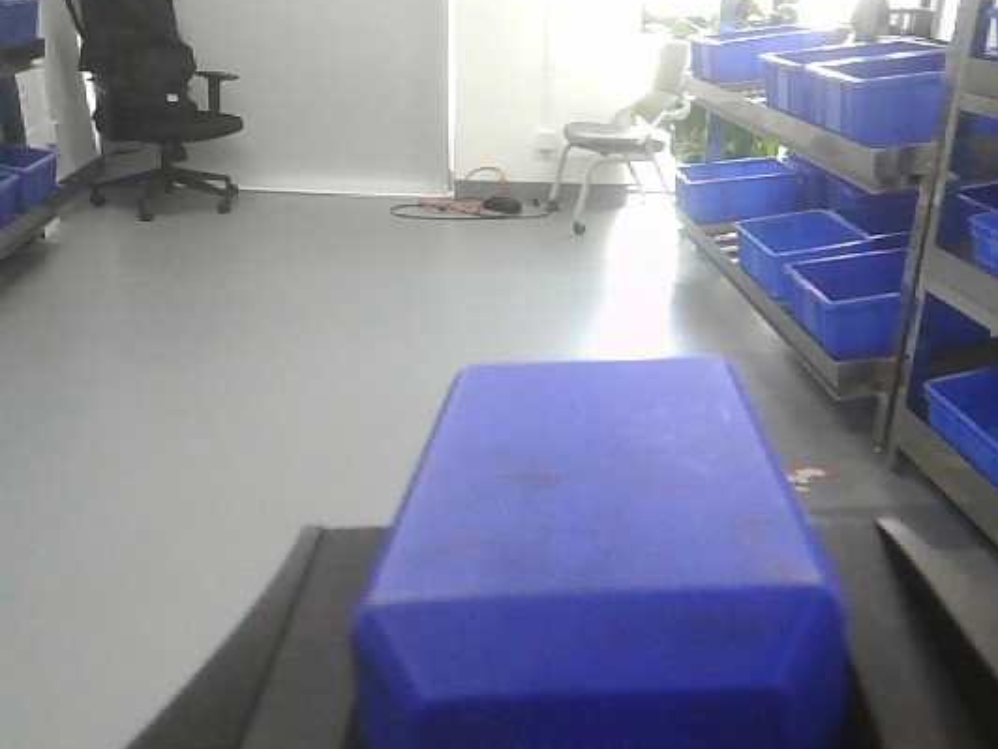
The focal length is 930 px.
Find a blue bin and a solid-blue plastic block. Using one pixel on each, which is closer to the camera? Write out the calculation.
Blue bin: at (777, 241), depth ≈ 293.3 cm
Solid-blue plastic block: at (603, 612), depth ≈ 7.2 cm
Depths: 7.2 < 293.3
Answer: solid-blue plastic block
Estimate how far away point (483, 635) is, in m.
0.07
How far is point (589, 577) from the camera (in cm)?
7.5
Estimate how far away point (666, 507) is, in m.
0.08
